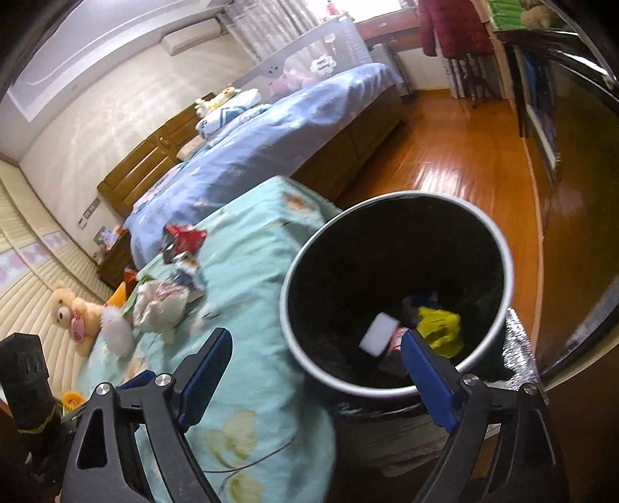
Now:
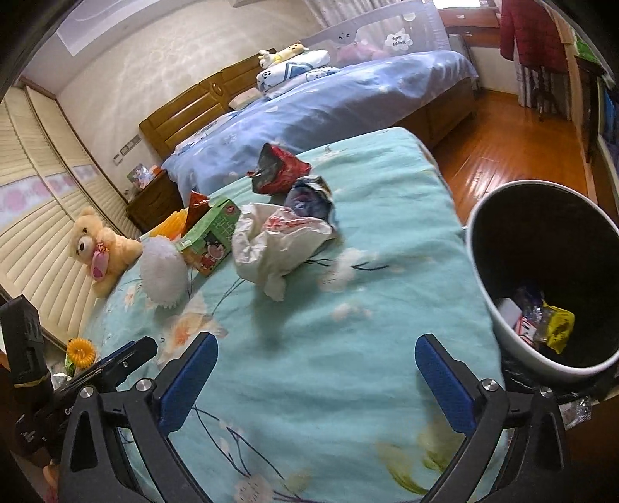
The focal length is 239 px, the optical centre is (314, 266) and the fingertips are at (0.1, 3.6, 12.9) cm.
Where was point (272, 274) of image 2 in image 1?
[164, 327]
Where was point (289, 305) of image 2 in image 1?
[176, 346]
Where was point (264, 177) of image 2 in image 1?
[171, 251]
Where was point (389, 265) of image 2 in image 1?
[220, 313]
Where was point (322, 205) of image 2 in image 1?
[186, 276]
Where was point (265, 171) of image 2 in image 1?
[170, 246]
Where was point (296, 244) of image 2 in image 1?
[167, 308]
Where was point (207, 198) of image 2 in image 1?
[135, 274]
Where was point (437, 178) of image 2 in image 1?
[277, 228]
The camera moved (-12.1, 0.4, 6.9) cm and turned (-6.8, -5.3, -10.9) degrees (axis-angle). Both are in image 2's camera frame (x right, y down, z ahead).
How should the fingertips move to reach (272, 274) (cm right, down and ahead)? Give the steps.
Same point in image 1: (164, 327)
Lens distortion: too large to triangulate
Depth by eye ≈ 17.1 cm
Right of the camera = (x - centre x) × depth / focal length = (272 - 314) × 17.1 / 239 = -3.0 cm
Down from the camera = (y - centre y) × depth / focal length = (274 - 266) × 17.1 / 239 = 0.6 cm
Offset = (right, down, depth) - fingertips = (-3.0, 0.6, 17.1) - (0.1, 3.6, 12.9) = (-3.1, -3.0, 4.2) cm
Is that point where the fingertips would close? no
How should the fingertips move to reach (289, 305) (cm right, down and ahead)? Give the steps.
Same point in image 1: (176, 346)
Lens distortion: too large to triangulate
Depth by eye ≈ 16.8 cm
Right of the camera = (x - centre x) × depth / focal length = (289 - 314) × 16.8 / 239 = -1.8 cm
Down from the camera = (y - centre y) × depth / focal length = (305 - 266) × 16.8 / 239 = 2.7 cm
Offset = (right, down, depth) - fingertips = (-1.8, 2.7, 16.8) - (0.1, 3.6, 12.9) = (-1.9, -0.9, 3.9) cm
Is that point where the fingertips would close? no
